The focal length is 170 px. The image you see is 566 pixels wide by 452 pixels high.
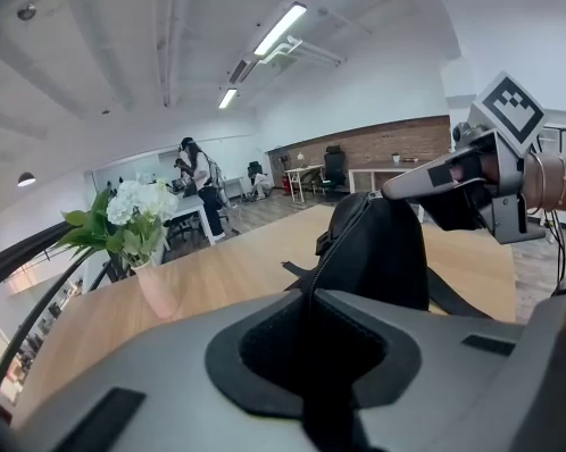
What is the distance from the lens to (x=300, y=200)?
3825mm

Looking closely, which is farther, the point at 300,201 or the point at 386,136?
the point at 300,201

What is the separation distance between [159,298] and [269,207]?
361.4 centimetres

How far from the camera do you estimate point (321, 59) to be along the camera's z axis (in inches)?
83.35

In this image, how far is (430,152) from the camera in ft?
5.979

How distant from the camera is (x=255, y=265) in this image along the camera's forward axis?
0.473 m

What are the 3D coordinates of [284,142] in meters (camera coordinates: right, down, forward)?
(0.012, -2.218, 4.247)

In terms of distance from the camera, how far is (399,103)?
181.5cm

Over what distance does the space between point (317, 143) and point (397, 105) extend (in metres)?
1.865

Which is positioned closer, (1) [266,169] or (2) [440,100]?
(2) [440,100]

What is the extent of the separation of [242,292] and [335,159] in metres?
3.271

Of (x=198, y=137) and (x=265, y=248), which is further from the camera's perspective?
(x=198, y=137)

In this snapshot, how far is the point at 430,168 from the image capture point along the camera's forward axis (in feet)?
0.404

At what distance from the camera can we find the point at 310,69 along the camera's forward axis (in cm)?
268.7

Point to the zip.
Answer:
(330, 251)

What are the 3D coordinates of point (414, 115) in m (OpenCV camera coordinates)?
(1.861, -1.576, 1.735)

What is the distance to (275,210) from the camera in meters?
3.540

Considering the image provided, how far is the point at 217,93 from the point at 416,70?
16.028ft
